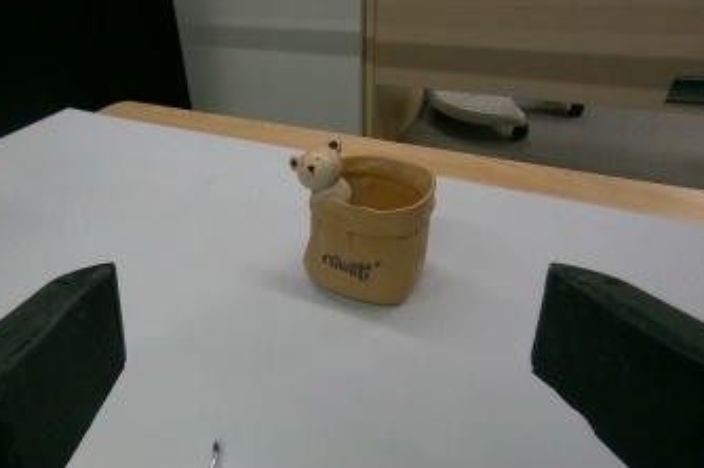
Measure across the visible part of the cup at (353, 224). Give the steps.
Physical size ≈ 9.6 cm
Opposite edges: (341, 296), (366, 157)
Size in the image = √((366 − 341)² + (296 − 157)²) = 141 px
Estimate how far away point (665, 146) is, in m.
1.634
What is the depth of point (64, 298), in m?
0.077
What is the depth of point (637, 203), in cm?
40.2
